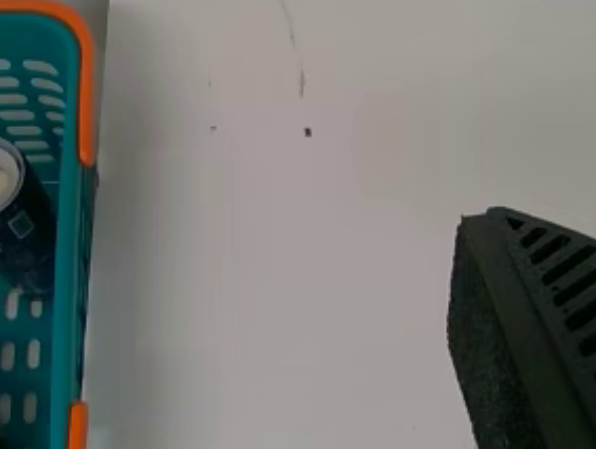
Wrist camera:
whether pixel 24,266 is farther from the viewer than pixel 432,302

yes

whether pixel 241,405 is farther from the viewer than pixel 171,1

no

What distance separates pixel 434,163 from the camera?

Depth: 19 inches.

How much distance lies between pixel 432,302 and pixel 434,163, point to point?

They're about 3 inches apart.

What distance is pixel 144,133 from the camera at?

Its depth is about 20 inches.

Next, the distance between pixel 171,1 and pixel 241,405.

It comes to 11 inches.

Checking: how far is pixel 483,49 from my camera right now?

About 21 inches from the camera.

